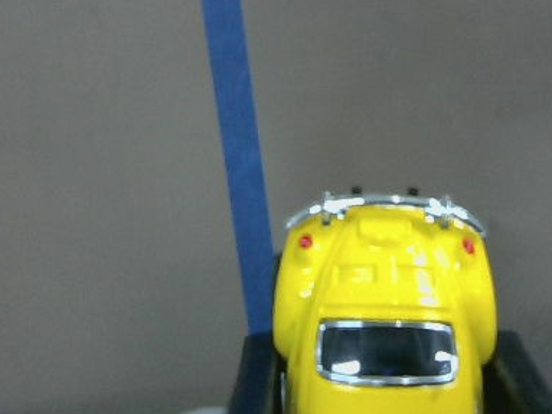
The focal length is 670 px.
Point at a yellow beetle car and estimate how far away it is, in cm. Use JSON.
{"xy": [384, 294], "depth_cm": 13.3}
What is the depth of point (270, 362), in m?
0.142
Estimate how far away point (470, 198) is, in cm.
18.3
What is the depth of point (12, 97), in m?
0.179
